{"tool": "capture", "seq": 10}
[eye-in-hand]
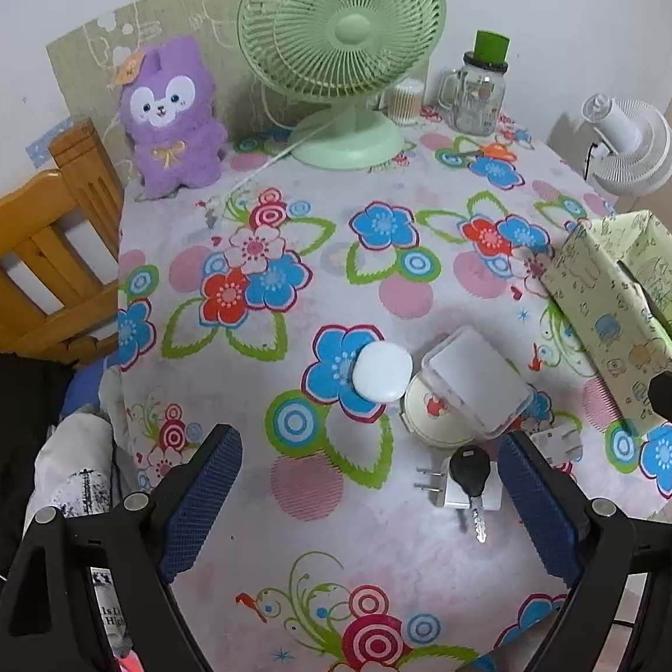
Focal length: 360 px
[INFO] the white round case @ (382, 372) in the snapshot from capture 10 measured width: 1.9in.
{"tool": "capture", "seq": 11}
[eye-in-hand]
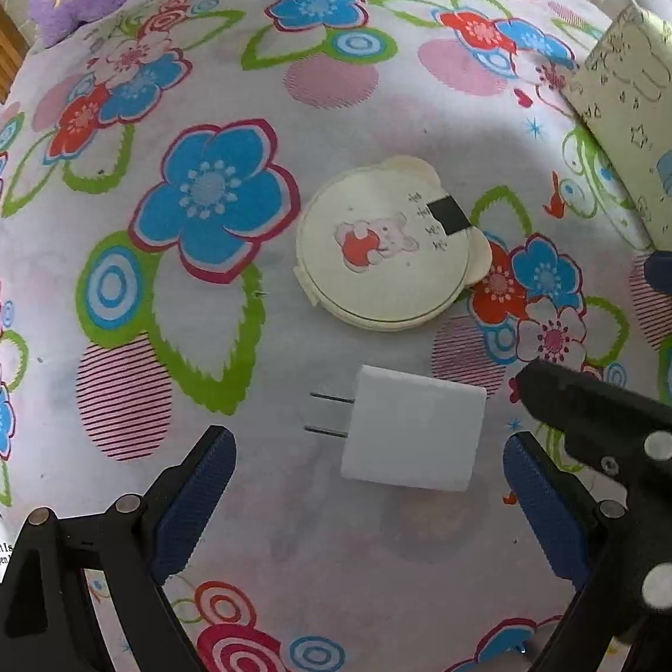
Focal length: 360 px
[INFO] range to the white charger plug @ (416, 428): 4.5in.
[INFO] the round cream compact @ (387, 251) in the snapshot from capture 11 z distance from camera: 5.6in.
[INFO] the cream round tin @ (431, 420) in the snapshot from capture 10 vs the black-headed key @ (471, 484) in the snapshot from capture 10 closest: The black-headed key.
